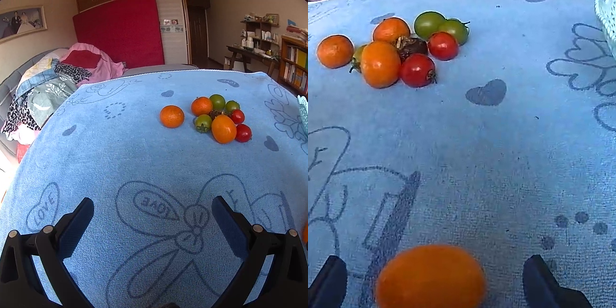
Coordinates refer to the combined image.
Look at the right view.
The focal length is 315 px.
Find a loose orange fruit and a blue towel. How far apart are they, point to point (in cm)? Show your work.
Loose orange fruit: at (431, 288), depth ≈ 11.2 cm
Blue towel: at (487, 163), depth ≈ 18.4 cm
Difference across the image ≈ 6.0 cm
Depth difference = 18.4 - 11.2 = 7.2 cm
Straight-line distance = sqrt(difference across the image^2 + depth difference^2) = sqrt(6.0^2 + 7.2^2) = 9.4 cm
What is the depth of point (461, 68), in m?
0.264
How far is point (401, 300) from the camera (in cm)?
11.3
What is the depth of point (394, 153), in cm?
20.4
